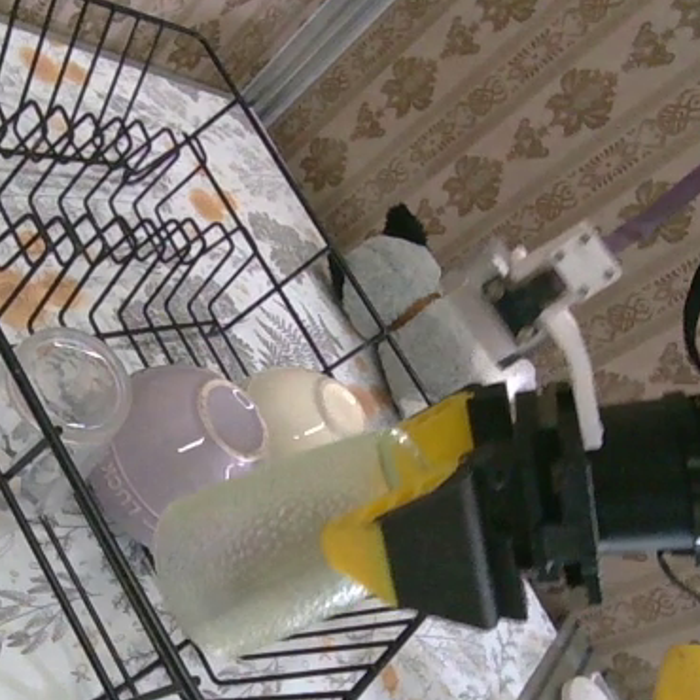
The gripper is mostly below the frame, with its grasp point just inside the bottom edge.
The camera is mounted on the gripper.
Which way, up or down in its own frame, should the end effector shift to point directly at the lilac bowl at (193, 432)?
down

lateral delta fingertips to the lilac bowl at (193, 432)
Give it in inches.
left by 1.6

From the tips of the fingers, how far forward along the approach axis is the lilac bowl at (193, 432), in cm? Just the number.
27.4

